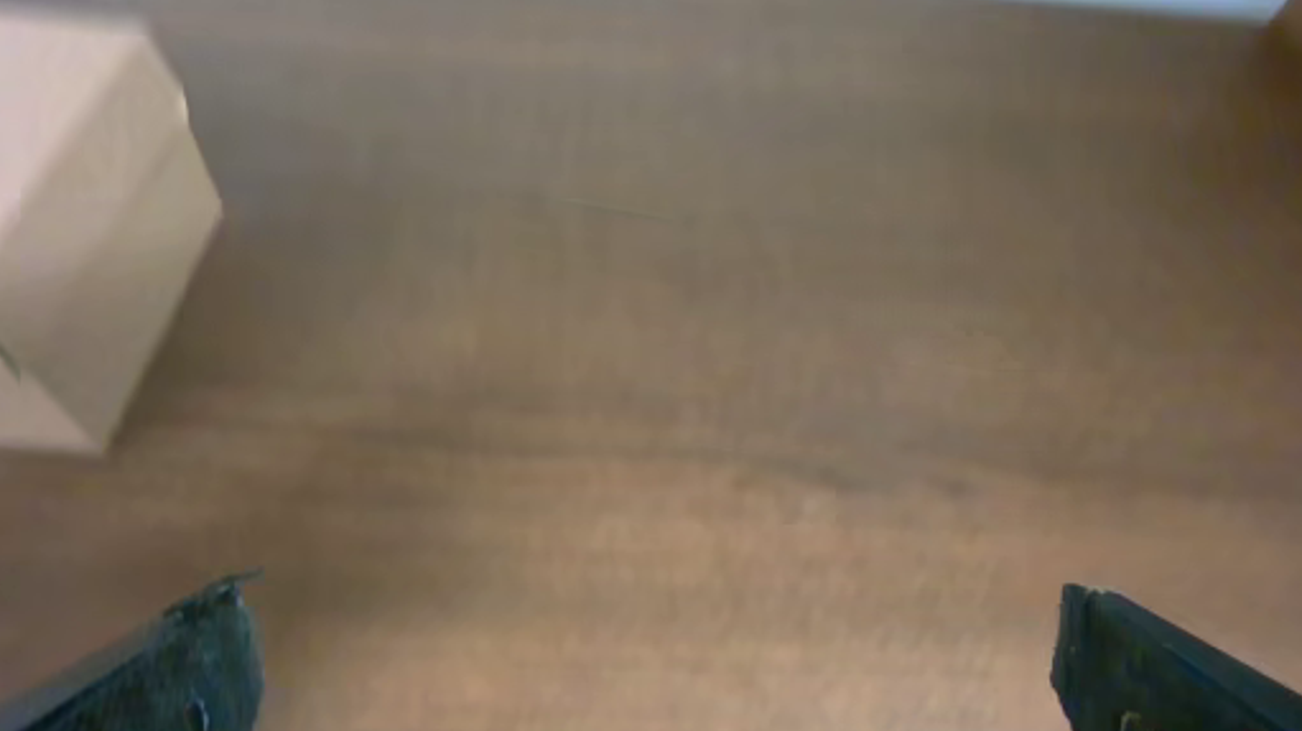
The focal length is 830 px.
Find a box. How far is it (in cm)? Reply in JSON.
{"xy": [36, 189], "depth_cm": 26.0}
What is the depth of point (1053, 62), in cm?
56.7
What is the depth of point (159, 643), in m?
0.076
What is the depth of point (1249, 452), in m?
0.379
